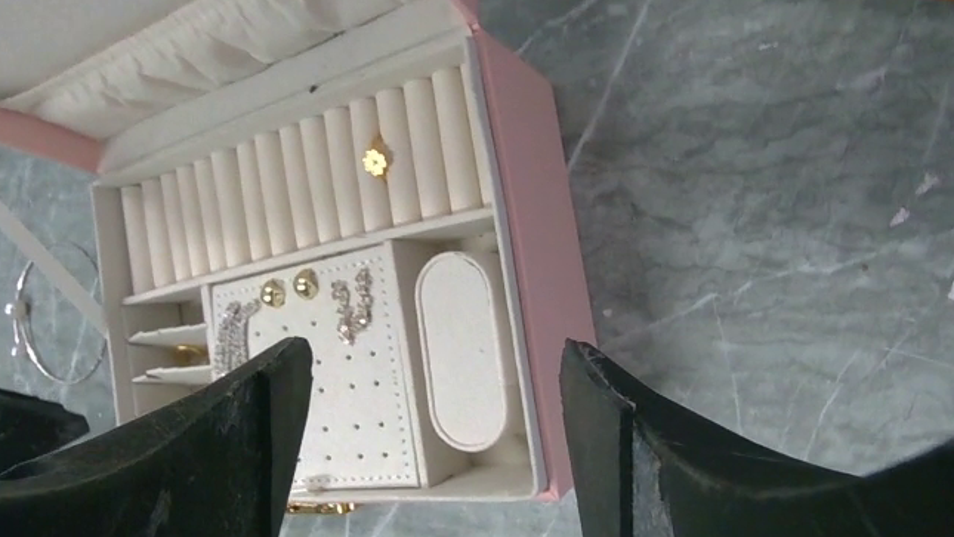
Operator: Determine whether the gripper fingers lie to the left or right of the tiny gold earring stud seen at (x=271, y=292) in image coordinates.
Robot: Right.
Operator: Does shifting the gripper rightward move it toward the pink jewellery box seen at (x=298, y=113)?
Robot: No.
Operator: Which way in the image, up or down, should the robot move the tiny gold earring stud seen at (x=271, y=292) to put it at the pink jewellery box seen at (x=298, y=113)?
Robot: Up.
